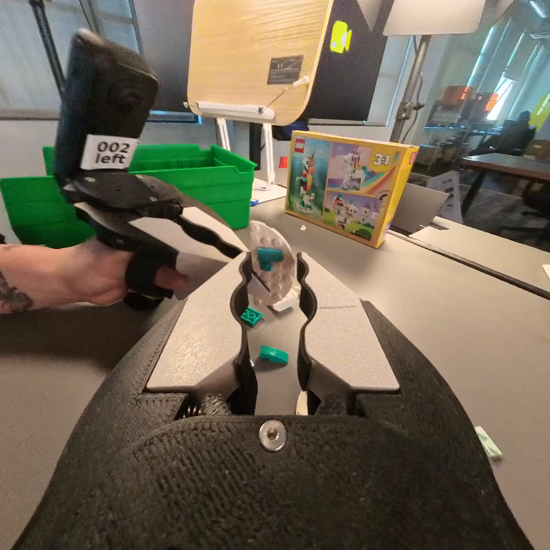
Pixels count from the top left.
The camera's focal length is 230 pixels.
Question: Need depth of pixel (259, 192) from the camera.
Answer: ~55.9 centimetres

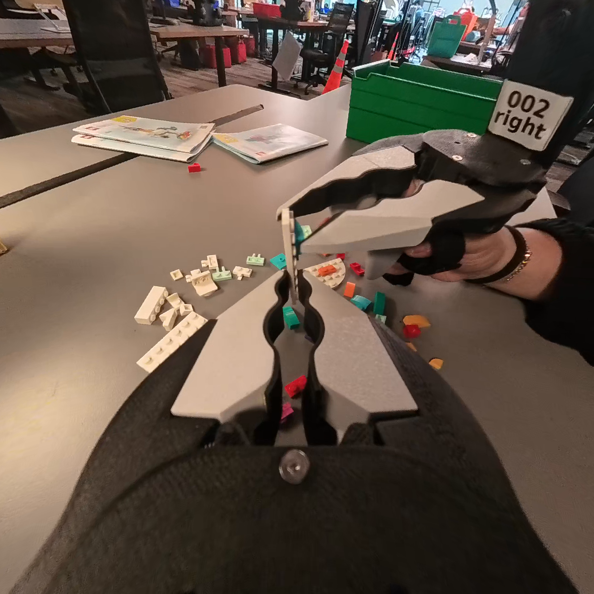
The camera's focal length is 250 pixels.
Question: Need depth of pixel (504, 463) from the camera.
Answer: ~15.2 centimetres

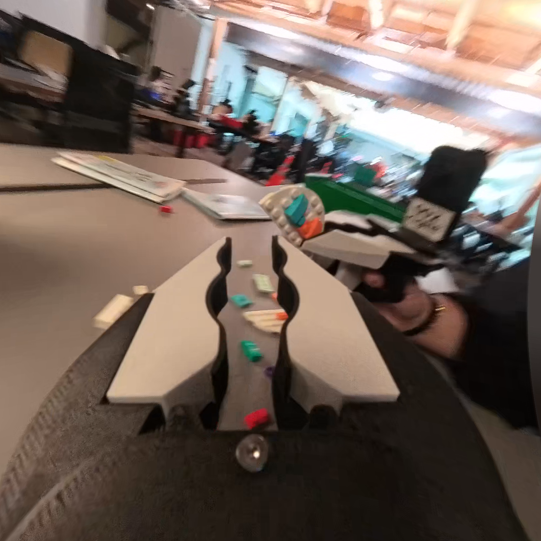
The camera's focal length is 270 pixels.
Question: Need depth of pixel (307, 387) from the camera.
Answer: ~7.0 centimetres

